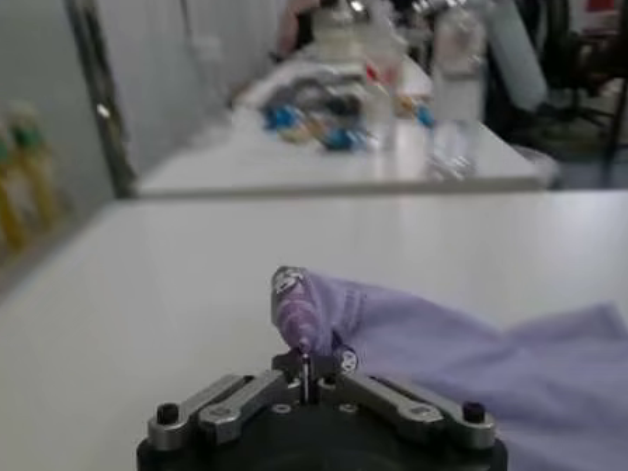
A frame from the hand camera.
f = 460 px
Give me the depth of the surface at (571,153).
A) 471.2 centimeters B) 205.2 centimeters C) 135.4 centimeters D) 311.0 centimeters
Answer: D) 311.0 centimeters
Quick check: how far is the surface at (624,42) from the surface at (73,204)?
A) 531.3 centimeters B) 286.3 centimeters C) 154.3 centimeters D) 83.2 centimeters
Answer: B) 286.3 centimeters
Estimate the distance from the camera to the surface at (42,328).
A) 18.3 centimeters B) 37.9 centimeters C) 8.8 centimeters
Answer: B) 37.9 centimeters
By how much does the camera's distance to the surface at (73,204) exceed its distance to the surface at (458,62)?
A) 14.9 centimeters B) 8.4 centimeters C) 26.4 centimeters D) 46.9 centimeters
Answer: A) 14.9 centimeters
